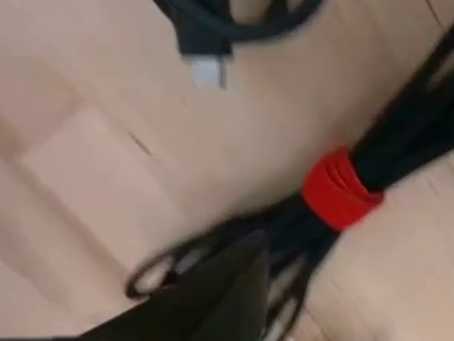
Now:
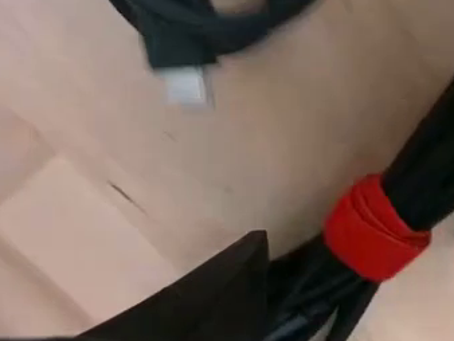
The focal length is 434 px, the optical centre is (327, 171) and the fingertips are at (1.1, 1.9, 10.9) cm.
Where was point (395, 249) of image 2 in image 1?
[357, 206]
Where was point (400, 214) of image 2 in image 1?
[361, 180]
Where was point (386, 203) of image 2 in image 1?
[352, 172]
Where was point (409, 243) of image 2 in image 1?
[367, 202]
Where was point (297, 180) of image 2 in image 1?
[284, 144]
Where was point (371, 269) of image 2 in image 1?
[337, 221]
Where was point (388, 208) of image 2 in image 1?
[353, 176]
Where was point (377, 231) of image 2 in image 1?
[344, 192]
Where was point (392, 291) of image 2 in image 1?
[353, 239]
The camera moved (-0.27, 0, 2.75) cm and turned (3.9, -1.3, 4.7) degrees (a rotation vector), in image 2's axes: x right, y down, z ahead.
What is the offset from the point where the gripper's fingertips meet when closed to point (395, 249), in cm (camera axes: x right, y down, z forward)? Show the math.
In image 1: (357, 206)
Lens distortion: small
Without the rotation = (357, 206) rotated by (-3.9, 1.3, -4.7) degrees = (371, 233)
Parallax in x = 371 - 395 = -24 px
Pixels from centre = 371 - 327 = 44 px
Depth = (focal length · move right - pixels from centre · move ahead) / parallax = (434 · (-0.27) - 44 · 2.75) / (-24) = (-117.18 - 121) / (-24) = -238.18 / (-24) = 9.9 cm
Right of the camera = (x - centre x) · depth / focal length = (395 - 327) · 9.9 / 434 = 1.6 cm
Down from the camera = (y - centre y) · depth / focal length = (249 - 171) · 9.9 / 434 = 1.8 cm
From the fingertips = (right, down, depth) - fingertips = (1.6, 1.8, 9.9) - (1.1, 1.9, 10.9) = (0.5, -0.1, -1.0) cm
Between the fingers? yes
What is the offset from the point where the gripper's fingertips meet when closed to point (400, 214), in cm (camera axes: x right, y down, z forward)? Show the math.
In image 1: (361, 180)
Lens distortion: small
Without the rotation = (361, 180) rotated by (-3.9, 1.3, -4.7) degrees = (373, 206)
Parallax in x = 373 - 400 = -27 px
Pixels from centre = 373 - 327 = 46 px
Depth = (focal length · move right - pixels from centre · move ahead) / parallax = (434 · (-0.27) - 46 · 2.75) / (-27) = (-117.18 - 126.5) / (-27) = -243.68 / (-27) = 9.0 cm
Right of the camera = (x - centre x) · depth / focal length = (400 - 327) · 9.0 / 434 = 1.5 cm
Down from the camera = (y - centre y) · depth / focal length = (214 - 171) · 9.0 / 434 = 0.9 cm
From the fingertips = (right, down, depth) - fingertips = (1.5, 0.9, 9.0) - (1.1, 1.9, 10.9) = (0.4, -1.0, -1.9) cm
Between the fingers? maybe
